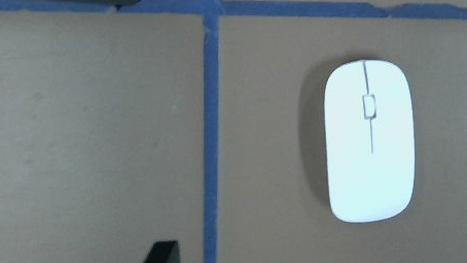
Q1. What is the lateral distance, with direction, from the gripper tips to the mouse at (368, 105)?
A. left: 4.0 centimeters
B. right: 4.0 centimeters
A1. B. right: 4.0 centimeters

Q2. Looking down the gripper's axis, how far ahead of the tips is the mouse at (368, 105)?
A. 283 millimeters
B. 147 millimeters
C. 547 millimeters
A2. B. 147 millimeters

